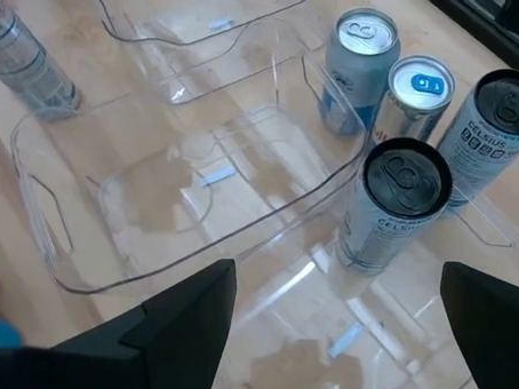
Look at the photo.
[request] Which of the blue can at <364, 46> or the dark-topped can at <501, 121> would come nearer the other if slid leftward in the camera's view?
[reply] the dark-topped can
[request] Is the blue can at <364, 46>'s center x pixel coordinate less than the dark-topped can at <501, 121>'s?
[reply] yes
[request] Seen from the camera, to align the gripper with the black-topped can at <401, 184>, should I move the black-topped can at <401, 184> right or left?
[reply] left
